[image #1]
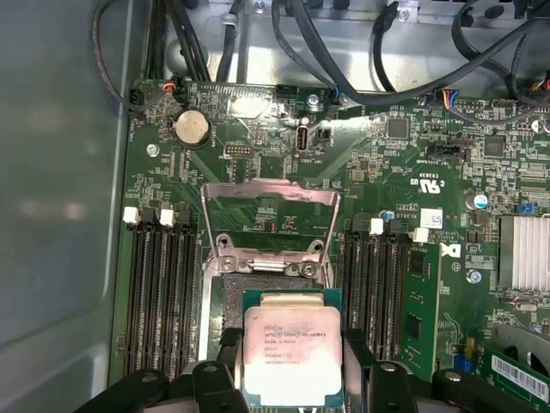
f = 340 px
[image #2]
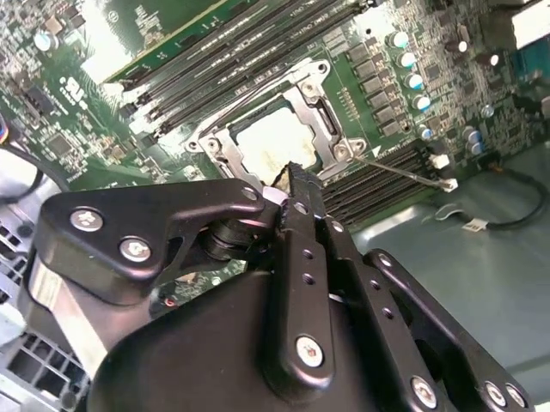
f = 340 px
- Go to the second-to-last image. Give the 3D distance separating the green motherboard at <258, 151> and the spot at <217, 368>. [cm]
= 12.8
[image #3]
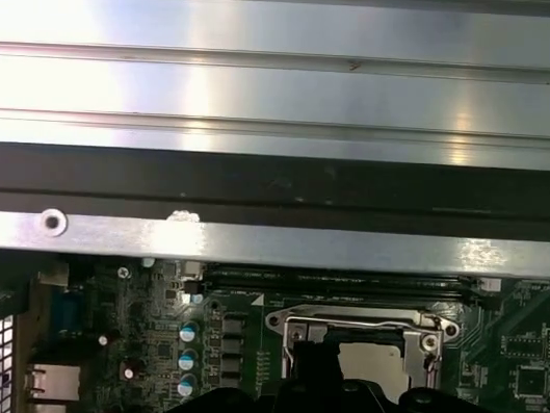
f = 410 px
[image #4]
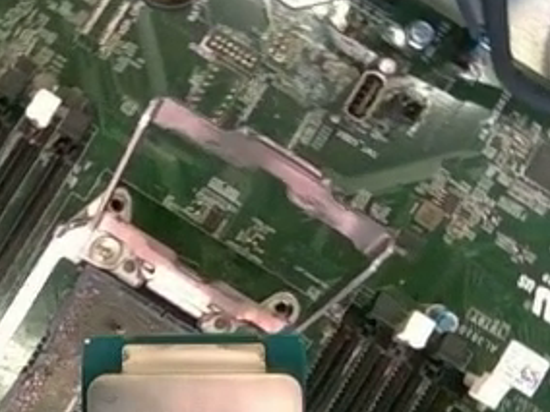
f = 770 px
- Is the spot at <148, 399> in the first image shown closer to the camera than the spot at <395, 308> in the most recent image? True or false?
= true
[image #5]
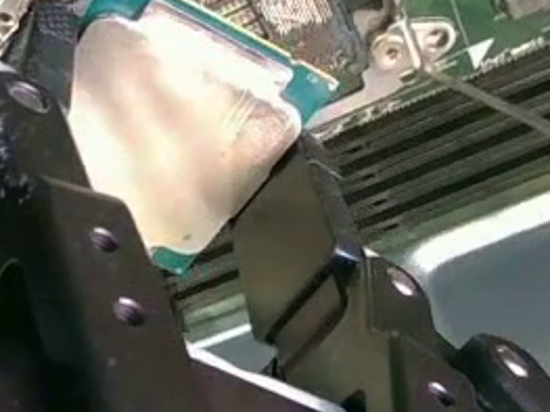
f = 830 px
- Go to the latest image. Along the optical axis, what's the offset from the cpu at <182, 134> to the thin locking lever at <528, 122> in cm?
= 9.1
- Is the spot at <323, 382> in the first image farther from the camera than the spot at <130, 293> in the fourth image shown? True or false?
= false
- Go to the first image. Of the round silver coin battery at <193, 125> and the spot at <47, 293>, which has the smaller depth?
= spot at <47, 293>
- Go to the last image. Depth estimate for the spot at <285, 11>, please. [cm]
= 20.4
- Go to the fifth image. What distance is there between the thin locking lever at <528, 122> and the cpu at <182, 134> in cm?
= 12.3
